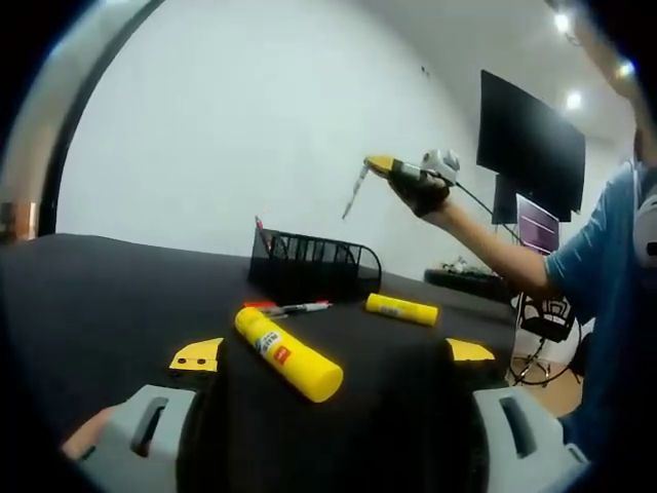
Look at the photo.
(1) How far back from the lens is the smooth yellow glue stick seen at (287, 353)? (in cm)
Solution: about 13.1 cm
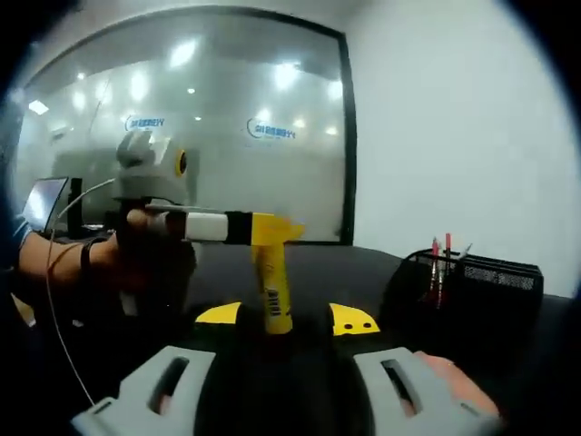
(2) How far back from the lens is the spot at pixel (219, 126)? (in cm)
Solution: about 78.5 cm
